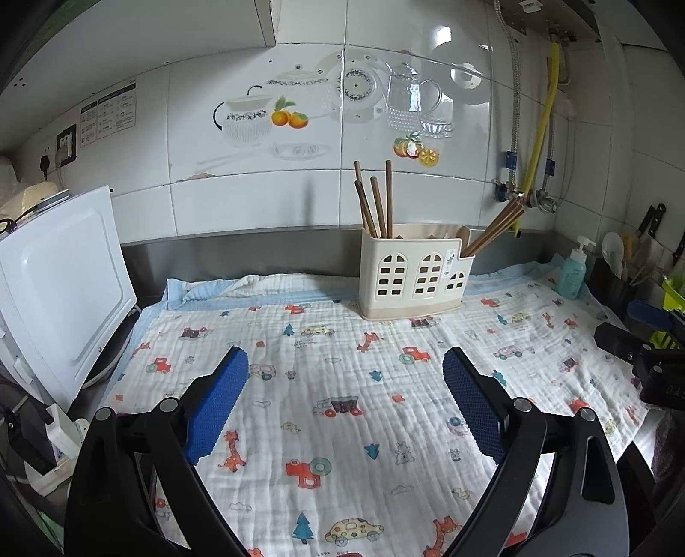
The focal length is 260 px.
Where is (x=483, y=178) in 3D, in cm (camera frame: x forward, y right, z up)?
(50.9, 31.4, 22.5)

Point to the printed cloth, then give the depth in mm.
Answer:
[342,406], 278 mm

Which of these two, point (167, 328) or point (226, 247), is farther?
point (226, 247)

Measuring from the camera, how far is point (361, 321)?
16.63 inches

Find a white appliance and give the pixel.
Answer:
(59, 282)

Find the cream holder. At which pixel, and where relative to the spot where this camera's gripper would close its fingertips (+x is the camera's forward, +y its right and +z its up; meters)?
(413, 274), offset (0.263, 0.104, 0.039)

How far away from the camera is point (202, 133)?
0.37 metres

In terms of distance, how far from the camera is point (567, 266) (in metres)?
0.48

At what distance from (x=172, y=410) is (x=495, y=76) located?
0.72 metres

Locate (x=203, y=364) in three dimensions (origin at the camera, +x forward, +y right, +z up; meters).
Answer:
(0.314, -0.197, -0.121)

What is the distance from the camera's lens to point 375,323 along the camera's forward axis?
418 mm

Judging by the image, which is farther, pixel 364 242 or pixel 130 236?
pixel 130 236

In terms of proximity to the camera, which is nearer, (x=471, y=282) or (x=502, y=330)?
(x=502, y=330)

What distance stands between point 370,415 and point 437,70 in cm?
60.0

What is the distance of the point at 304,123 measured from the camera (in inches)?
15.91

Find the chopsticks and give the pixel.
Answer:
(377,201)

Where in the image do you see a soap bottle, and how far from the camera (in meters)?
(572, 267), 0.467 meters

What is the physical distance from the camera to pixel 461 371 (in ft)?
0.31

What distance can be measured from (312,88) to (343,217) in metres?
0.26

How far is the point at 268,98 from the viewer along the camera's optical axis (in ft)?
1.21

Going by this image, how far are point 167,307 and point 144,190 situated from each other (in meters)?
0.24

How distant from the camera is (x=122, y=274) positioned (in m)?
0.36
